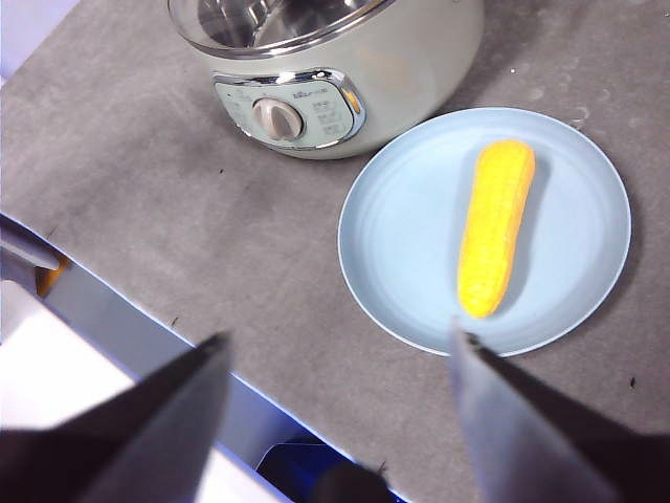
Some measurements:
d(the spot at 166,194, the spot at 161,468) (millimeters) ... 437
pixel of the yellow corn ... 494,224
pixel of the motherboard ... not in this picture
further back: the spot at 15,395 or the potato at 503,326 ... not in view
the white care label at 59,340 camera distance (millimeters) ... not in the image
light-blue plate (x, y) ... 398,241
the spot at 440,414 z-depth (millimeters) ... 310
